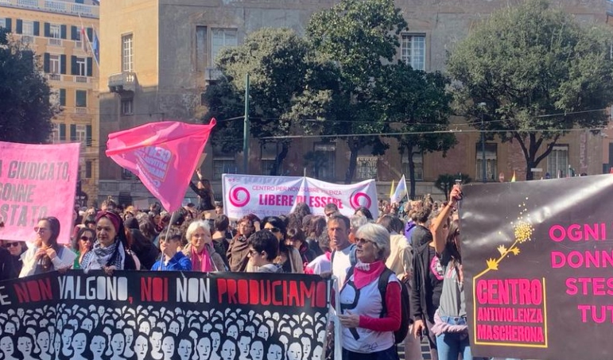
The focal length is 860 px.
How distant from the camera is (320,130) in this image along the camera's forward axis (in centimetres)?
3678

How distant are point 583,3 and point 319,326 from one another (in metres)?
43.6

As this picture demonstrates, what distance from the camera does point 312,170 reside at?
40075 millimetres

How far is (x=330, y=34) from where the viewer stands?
3651 centimetres

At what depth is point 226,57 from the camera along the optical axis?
3760 cm

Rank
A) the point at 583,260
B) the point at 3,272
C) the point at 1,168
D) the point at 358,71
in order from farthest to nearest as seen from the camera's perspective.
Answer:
the point at 358,71
the point at 1,168
the point at 3,272
the point at 583,260

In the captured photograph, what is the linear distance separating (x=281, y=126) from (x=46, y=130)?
31.7 feet

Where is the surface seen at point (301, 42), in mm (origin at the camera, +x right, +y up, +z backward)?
(-188, 5761, -36023)

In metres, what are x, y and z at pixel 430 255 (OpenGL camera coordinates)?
(1.00, -0.61, -6.90)

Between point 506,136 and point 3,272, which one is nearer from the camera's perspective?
point 3,272

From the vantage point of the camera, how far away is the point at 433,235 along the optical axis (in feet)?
20.6

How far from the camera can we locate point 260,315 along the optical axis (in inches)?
227

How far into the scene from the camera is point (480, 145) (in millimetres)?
43665

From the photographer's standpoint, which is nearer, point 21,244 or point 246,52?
point 21,244

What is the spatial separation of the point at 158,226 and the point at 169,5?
32.8 metres

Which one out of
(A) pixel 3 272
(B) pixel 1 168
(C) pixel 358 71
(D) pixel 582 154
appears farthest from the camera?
(D) pixel 582 154

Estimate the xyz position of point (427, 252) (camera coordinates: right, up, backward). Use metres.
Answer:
(0.97, -0.58, -6.89)

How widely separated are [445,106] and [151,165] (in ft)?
97.1

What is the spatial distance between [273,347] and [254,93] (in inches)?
1215

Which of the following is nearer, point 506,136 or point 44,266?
point 44,266

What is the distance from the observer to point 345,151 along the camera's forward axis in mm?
40304

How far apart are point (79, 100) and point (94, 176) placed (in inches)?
345

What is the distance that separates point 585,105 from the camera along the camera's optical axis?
38.0m
